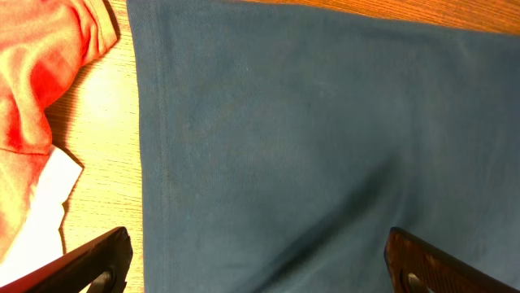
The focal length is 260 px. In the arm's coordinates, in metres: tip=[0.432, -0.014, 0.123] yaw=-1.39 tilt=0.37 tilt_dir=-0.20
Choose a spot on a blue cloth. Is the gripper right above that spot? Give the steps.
Blue cloth: pixel (329, 133)
Spot straight below the gripper: (236, 169)
Error right in the picture ≈ 0.083 m
Error up in the picture ≈ 0.031 m
Picture right, in the arm's axes = (cos(yaw), sin(yaw)) = (cos(-1.39), sin(-1.39)) = (0.180, -0.984)
Picture up, in the arm's axes = (-sin(yaw), cos(yaw)) = (0.984, 0.180)
Move = error right × picture right + error up × picture up = 0.083 × (0.180, -0.984) + 0.031 × (0.984, 0.180) = (0.045, -0.076) m
New position = tip + move = (0.432, -0.014) + (0.045, -0.076) = (0.477, -0.090) m
Distance to move = √(0.045² + (-0.076)²) = 0.088 m
Lined up (within 0.02 m)? 0.088 ≥ 0.02, so no
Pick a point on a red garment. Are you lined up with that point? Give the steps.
Red garment: pixel (57, 32)
Spot straight below the gripper: (236, 169)
Error right in the picture ≈ -0.123 m
Error up in the picture ≈ 0.100 m
Picture right, in the arm's axes = (cos(yaw), sin(yaw)) = (cos(-1.39), sin(-1.39)) = (0.180, -0.984)
Picture up, in the arm's axes = (-sin(yaw), cos(yaw)) = (0.984, 0.180)
Move = error right × picture right + error up × picture up = -0.123 × (0.180, -0.984) + 0.100 × (0.984, 0.180) = (0.076, 0.139) m
New position = tip + move = (0.432, -0.014) + (0.076, 0.139) = (0.508, 0.125) m
Distance to move = √(0.076² + 0.139²) = 0.158 m
Lined up (within 0.02 m)? 0.158 ≥ 0.02, so no
